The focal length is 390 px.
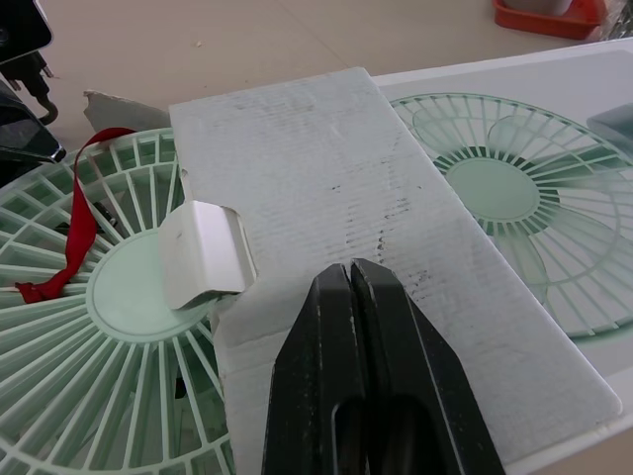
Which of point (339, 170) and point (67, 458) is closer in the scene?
point (67, 458)

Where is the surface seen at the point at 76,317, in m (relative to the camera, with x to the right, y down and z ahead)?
(-0.069, 0.022, 0.111)

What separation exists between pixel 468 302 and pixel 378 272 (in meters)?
0.03

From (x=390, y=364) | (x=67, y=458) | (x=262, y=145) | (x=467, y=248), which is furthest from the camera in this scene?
(x=262, y=145)

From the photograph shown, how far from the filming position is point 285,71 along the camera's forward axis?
32.8 centimetres

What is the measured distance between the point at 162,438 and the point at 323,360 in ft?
0.19

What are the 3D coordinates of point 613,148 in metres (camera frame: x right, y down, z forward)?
(0.109, -0.033, 0.141)

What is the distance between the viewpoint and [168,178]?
0.15m

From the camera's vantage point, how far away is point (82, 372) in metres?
0.10

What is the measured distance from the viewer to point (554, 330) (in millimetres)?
95

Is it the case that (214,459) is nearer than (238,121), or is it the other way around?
(214,459)

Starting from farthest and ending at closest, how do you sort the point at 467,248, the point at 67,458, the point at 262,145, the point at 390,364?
the point at 262,145 > the point at 467,248 > the point at 67,458 > the point at 390,364

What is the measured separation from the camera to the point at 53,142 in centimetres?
13.6

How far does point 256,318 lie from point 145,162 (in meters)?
0.09

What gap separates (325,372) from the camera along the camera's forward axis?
2.37 inches

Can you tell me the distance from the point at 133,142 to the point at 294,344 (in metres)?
0.12

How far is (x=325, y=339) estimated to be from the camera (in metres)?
0.07

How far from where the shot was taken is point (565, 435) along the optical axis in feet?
0.27

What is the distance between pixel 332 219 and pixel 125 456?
7.9 centimetres

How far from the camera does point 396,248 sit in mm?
110

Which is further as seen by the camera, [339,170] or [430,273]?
[339,170]

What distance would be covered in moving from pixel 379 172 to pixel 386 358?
7.9 centimetres

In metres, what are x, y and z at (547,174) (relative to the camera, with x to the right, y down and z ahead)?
(0.079, -0.022, 0.133)
